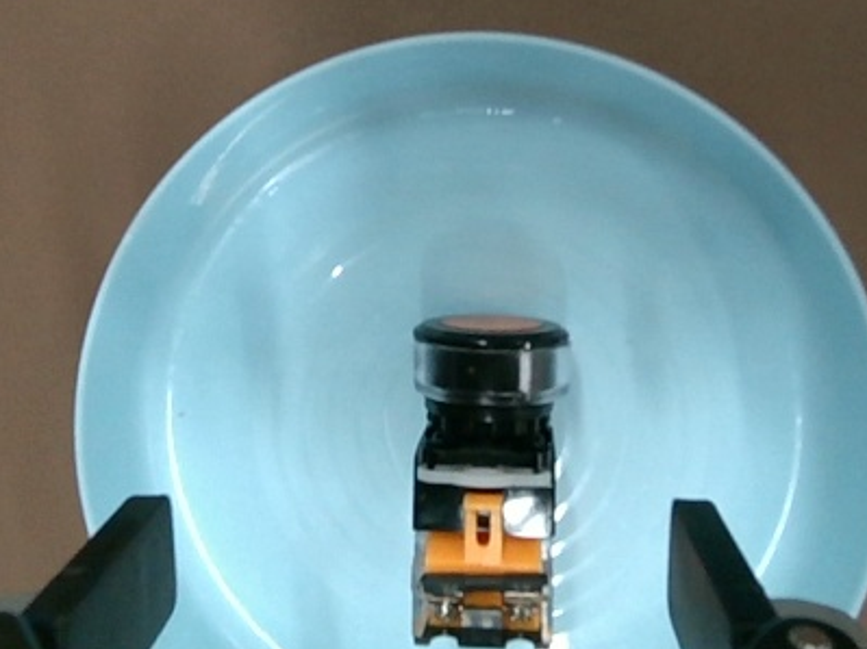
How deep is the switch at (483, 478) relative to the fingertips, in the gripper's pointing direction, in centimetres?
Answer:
1.1 cm.
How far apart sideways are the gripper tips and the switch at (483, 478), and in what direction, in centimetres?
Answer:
1.2 cm right.
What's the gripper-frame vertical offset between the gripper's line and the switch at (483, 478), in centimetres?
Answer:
1.0 cm up.
